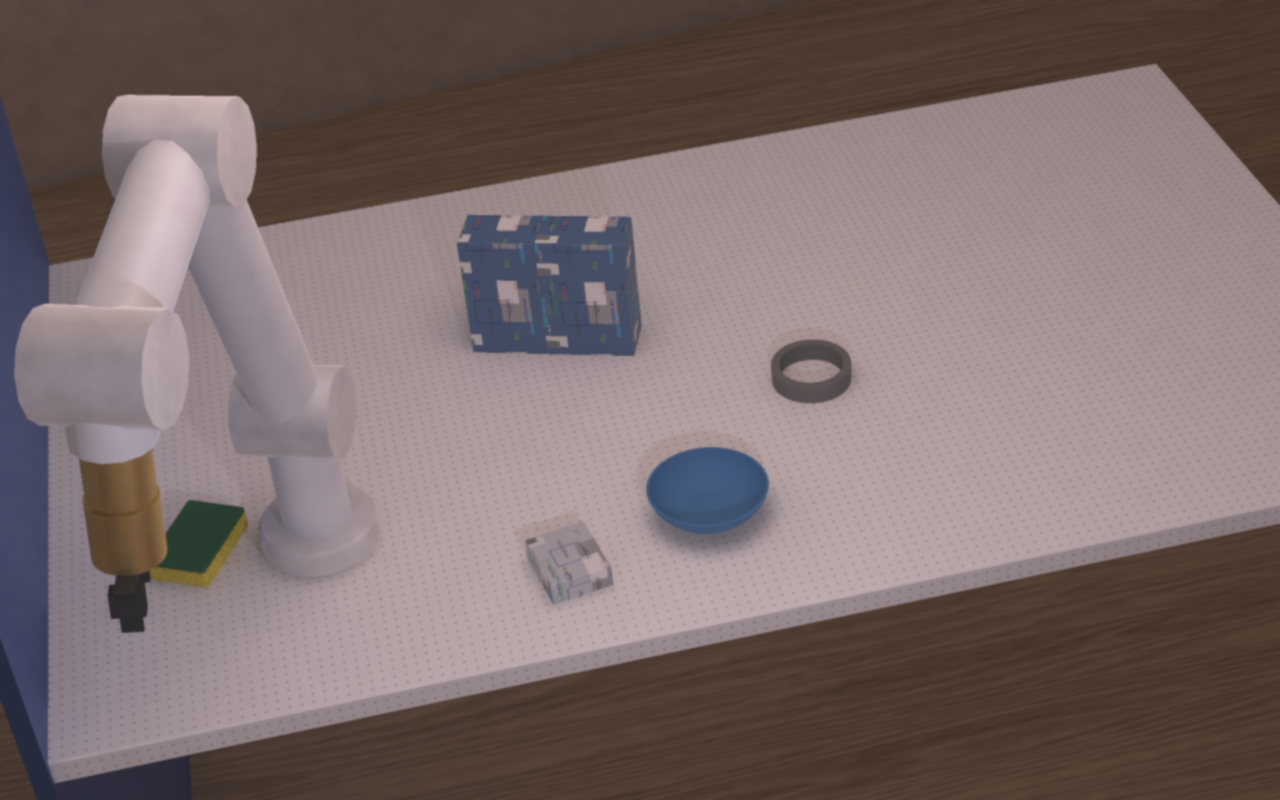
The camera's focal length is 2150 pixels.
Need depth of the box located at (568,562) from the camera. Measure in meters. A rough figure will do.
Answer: 2.3 m.
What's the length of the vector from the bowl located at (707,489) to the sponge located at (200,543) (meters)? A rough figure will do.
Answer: 0.6 m.
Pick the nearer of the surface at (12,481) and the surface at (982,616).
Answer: The surface at (12,481).
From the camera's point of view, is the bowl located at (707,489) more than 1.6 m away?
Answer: Yes.
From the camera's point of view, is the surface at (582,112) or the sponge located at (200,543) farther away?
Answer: The surface at (582,112).
